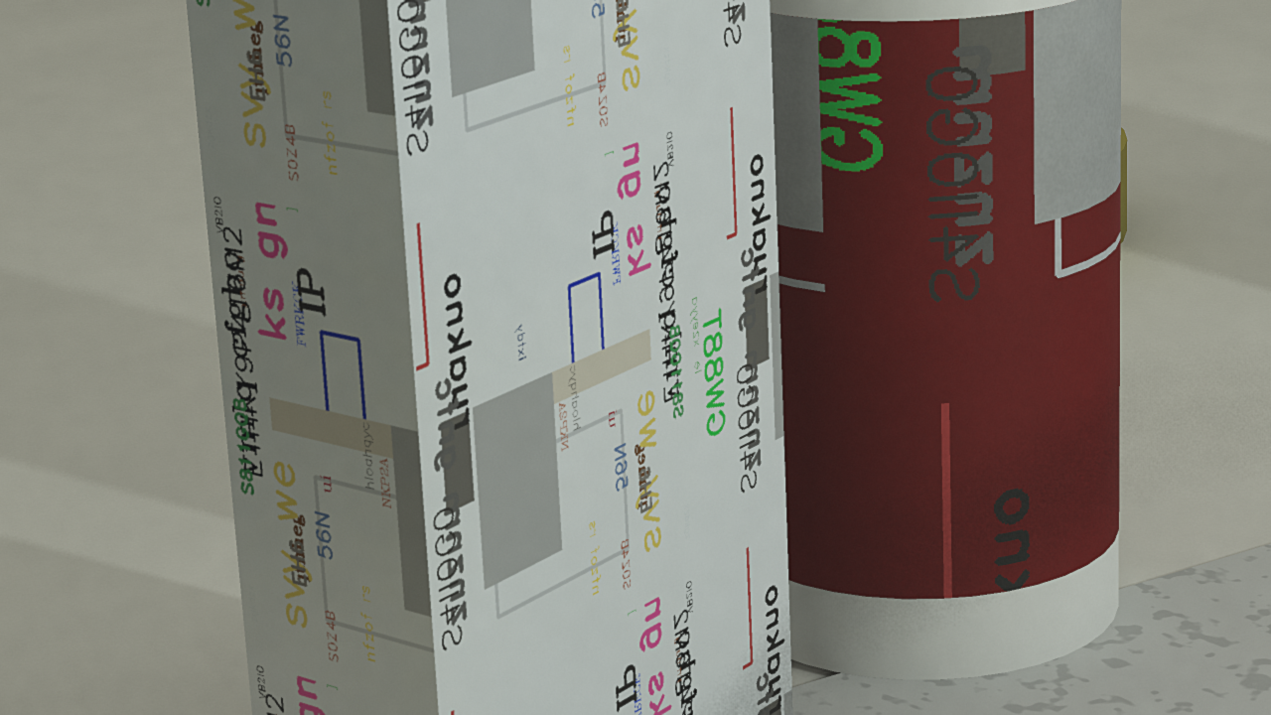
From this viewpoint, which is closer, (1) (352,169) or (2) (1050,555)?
(1) (352,169)

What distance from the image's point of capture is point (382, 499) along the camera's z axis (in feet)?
1.413

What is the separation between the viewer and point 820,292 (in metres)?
0.515

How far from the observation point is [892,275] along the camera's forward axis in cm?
50.9

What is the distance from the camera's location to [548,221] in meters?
0.438

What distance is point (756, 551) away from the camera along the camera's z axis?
0.494 m

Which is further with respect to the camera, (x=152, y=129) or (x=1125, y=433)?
(x=152, y=129)

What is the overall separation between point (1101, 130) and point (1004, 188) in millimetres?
23

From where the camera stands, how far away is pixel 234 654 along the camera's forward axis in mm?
559

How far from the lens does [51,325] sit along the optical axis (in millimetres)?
753

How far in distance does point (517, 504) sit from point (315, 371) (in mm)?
35

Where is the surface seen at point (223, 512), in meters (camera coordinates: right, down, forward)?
(-0.083, 0.031, 0.627)

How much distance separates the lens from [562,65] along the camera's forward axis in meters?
0.435

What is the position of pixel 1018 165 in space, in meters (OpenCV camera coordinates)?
(0.062, -0.031, 0.506)

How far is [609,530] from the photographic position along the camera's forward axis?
0.461 metres

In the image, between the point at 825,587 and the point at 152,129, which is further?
the point at 152,129

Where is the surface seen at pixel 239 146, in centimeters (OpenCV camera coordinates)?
(-5.5, -2.9, 42.8)

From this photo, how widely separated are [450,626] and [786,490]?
0.365 feet

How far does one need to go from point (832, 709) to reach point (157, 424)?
21.5cm

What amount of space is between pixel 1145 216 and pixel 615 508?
0.368 m

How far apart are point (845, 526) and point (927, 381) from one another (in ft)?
0.100

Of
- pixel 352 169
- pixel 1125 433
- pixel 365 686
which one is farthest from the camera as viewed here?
pixel 1125 433

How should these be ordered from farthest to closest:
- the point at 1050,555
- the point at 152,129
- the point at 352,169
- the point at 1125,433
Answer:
the point at 152,129 → the point at 1125,433 → the point at 1050,555 → the point at 352,169
